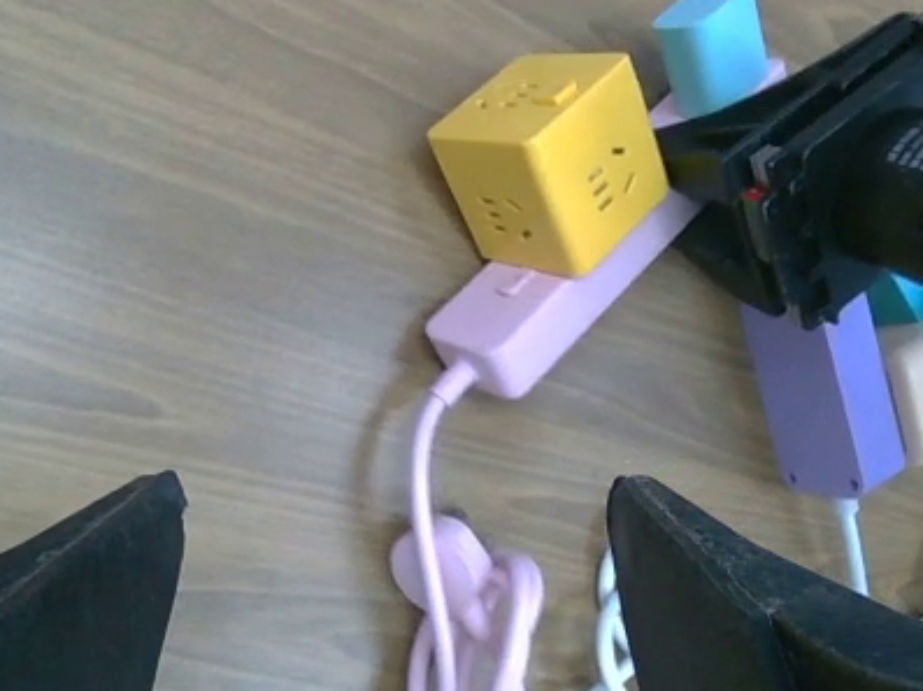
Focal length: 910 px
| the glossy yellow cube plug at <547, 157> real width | 7.7 centimetres |
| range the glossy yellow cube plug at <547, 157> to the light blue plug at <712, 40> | 10.3 centimetres |
